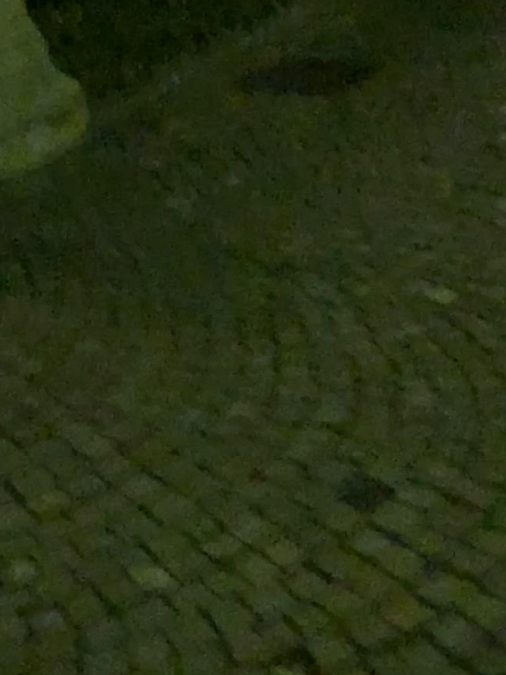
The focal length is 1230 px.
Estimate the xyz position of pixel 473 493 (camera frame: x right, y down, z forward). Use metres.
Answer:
(0.49, 0.35, 2.75)

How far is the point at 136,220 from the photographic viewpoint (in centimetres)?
444

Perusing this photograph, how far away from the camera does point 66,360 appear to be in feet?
11.5

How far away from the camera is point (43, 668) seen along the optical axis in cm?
231

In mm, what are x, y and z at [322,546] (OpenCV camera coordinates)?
(145, 435, 2593)

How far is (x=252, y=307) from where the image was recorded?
374cm

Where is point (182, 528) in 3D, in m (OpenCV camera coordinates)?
(-0.15, 0.41, 2.66)

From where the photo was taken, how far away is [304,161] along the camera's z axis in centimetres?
462

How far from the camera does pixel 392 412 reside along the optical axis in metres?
3.12

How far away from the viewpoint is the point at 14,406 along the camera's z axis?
10.7 ft

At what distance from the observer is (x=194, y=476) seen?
287 cm

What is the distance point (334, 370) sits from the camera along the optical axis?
131 inches
